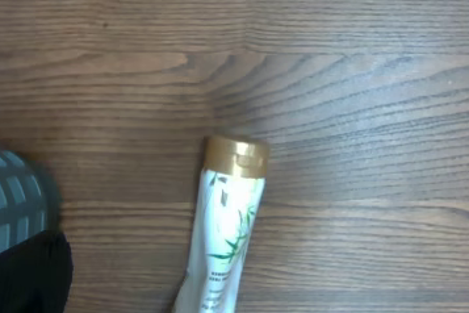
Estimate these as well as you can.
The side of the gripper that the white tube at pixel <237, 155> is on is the left.
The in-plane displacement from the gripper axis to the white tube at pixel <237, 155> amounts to 0.037 m to the left and 0.094 m down.
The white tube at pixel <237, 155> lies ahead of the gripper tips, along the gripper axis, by 0.185 m.
